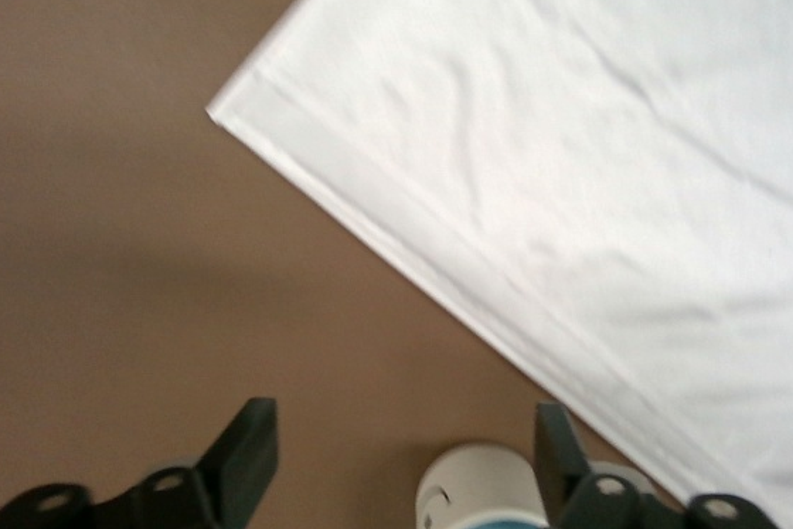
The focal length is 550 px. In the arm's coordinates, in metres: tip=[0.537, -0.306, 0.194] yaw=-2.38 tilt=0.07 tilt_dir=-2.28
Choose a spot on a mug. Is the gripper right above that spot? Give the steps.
Mug: pixel (472, 494)
Going straight down, the gripper lands at: (403, 299)
Offset right in the picture ≈ 0.036 m
Offset up in the picture ≈ -0.105 m
Picture right, in the arm's axes = (cos(yaw), sin(yaw)) = (cos(-2.38), sin(-2.38)) = (-0.724, -0.690)
Picture up, in the arm's axes = (-sin(yaw), cos(yaw)) = (0.690, -0.724)
Move = offset right × picture right + offset up × picture up = 0.036 × (-0.724, -0.690) + (-0.105) × (0.690, -0.724) = (-0.099, 0.051) m
New position = tip + move = (0.537, -0.306) + (-0.099, 0.051) = (0.438, -0.255) m
Length of the move = √((-0.099)² + 0.051²) = 0.111 m
Lined up (within 0.02 m)? 0.111 ≥ 0.02, so no
